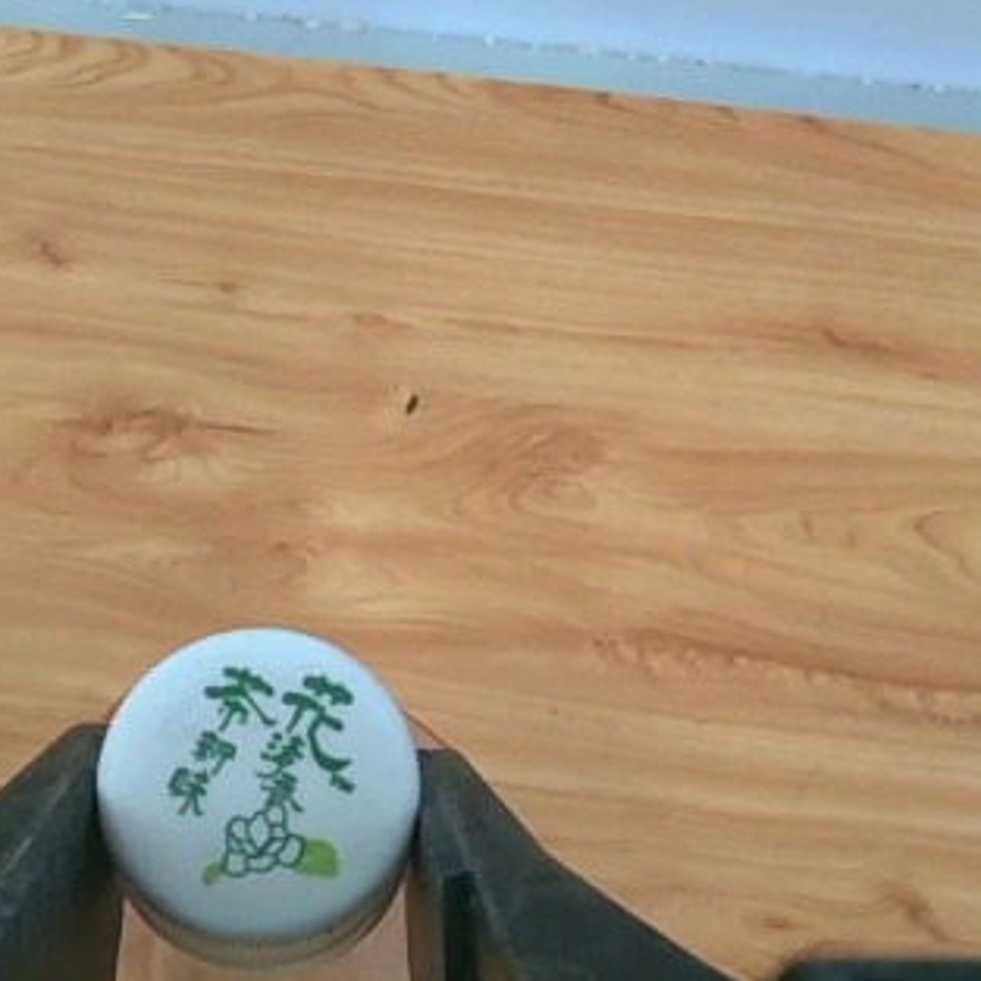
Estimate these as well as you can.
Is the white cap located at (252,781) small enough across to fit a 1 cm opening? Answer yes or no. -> No.
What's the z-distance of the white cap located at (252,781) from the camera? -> ~12.3 cm.
